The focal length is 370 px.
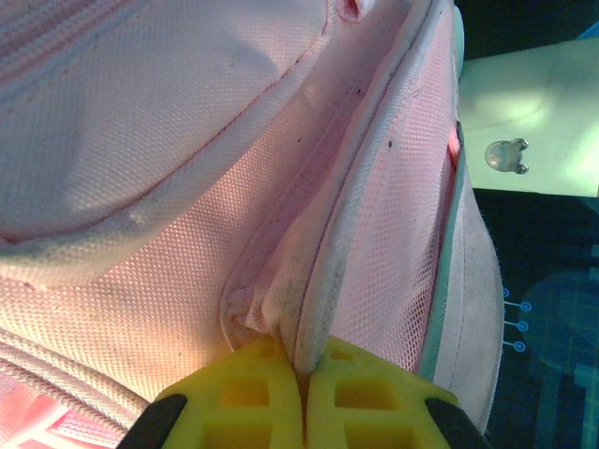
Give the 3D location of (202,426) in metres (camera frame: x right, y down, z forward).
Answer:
(-0.015, 0.032, 0.057)

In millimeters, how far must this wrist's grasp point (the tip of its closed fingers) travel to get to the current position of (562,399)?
690

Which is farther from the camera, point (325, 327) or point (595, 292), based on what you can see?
point (595, 292)

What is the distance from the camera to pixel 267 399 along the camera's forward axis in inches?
2.68

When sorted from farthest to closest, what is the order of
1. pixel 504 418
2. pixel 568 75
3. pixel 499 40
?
pixel 504 418 → pixel 499 40 → pixel 568 75

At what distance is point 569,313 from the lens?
2.053 feet

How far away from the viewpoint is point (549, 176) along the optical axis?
376 mm

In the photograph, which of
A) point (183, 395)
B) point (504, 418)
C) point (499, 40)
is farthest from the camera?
point (504, 418)

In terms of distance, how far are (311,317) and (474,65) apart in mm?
436

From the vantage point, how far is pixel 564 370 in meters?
0.594

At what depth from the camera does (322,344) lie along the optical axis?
7.7cm

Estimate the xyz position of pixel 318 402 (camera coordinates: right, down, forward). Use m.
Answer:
(0.003, 0.030, 0.061)

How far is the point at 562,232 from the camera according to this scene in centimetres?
68.7

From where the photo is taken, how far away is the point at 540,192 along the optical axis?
1.316 ft

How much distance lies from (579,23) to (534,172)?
0.246 m

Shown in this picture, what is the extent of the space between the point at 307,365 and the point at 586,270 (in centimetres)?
76.4

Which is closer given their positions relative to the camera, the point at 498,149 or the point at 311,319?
the point at 311,319

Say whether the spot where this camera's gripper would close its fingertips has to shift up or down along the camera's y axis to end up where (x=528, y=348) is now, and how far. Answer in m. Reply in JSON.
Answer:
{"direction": "down", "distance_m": 0.184}

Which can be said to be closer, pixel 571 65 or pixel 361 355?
pixel 361 355

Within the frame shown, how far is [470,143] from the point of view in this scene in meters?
0.393

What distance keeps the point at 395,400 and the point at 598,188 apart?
1.365 feet

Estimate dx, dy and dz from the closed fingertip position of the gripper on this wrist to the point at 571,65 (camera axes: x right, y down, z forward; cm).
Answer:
(25.3, -18.3, 24.5)

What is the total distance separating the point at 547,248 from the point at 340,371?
774 mm

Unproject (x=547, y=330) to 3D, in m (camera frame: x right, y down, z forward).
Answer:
(0.434, 0.187, 0.632)

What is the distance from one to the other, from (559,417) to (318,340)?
0.702 m

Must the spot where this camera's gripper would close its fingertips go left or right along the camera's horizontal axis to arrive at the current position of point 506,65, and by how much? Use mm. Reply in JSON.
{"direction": "right", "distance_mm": 219}

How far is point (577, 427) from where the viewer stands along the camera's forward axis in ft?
1.825
